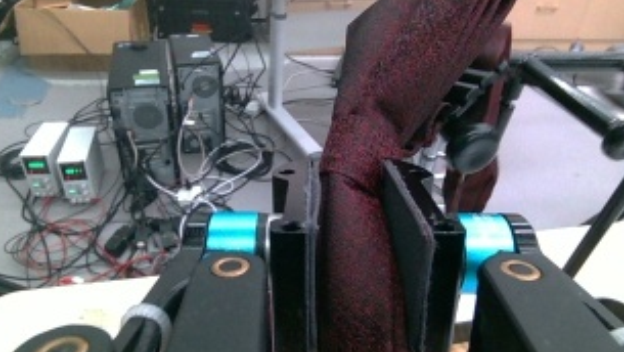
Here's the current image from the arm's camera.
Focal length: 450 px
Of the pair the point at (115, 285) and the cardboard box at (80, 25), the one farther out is the cardboard box at (80, 25).
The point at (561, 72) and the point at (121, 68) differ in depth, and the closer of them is the point at (561, 72).
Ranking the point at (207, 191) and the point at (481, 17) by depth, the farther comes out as the point at (207, 191).
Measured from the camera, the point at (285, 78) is 7.4ft away.
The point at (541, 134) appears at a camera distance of 6.8ft.
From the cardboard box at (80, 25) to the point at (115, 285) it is 6.9ft.
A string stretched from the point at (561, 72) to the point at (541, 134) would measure 7.0ft.
